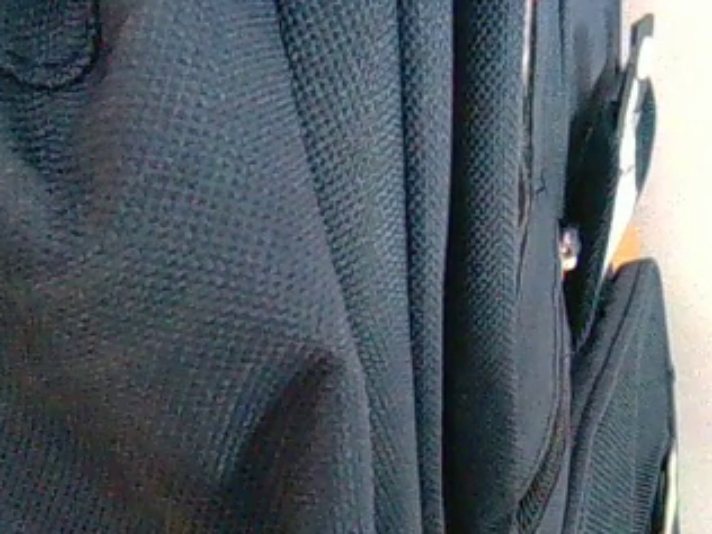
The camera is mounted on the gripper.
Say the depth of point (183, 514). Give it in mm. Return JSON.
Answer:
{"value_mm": 91}
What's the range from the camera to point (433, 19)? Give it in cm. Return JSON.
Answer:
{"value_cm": 11.5}
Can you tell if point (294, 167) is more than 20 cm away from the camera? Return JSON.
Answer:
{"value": false}
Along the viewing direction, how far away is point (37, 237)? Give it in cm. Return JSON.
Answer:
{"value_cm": 9.0}
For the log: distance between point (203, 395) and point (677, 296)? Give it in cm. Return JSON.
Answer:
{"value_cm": 66.6}
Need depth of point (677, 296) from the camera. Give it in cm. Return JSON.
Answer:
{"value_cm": 69.8}
